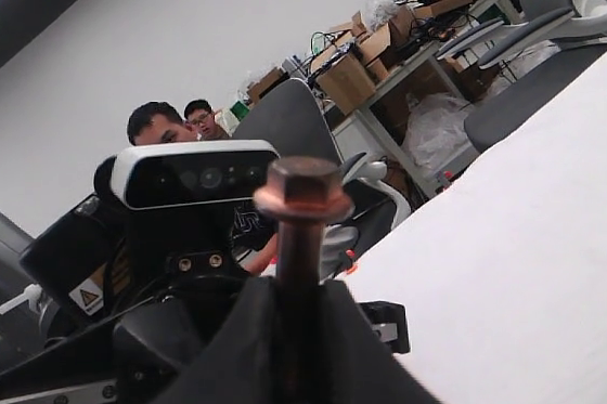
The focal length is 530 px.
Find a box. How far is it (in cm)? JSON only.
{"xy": [346, 81], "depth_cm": 196.2}
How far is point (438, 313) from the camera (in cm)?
49.5
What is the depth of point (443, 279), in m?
0.54
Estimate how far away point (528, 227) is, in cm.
50.2
